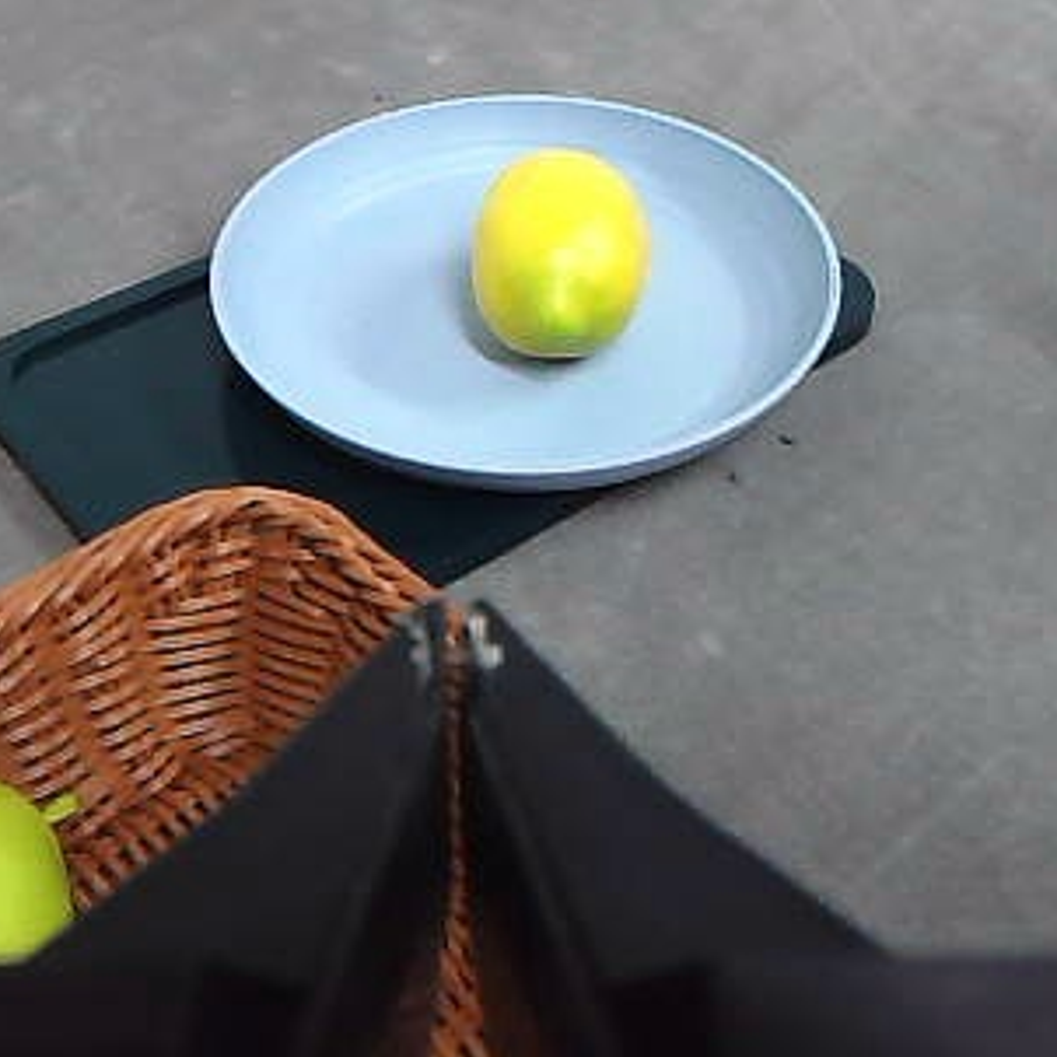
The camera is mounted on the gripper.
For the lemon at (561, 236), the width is 55 millimeters.
